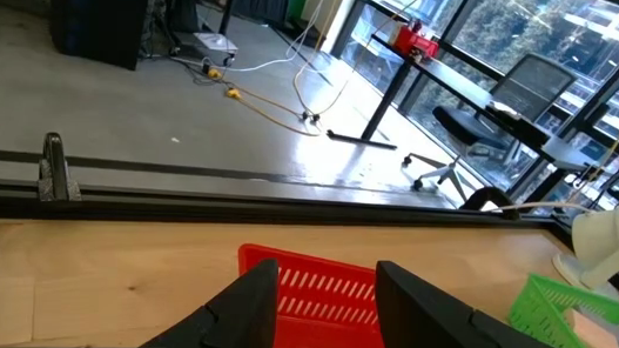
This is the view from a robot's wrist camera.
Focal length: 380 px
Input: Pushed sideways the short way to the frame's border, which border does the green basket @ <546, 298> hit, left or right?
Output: right
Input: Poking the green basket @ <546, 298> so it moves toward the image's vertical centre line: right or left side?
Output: right
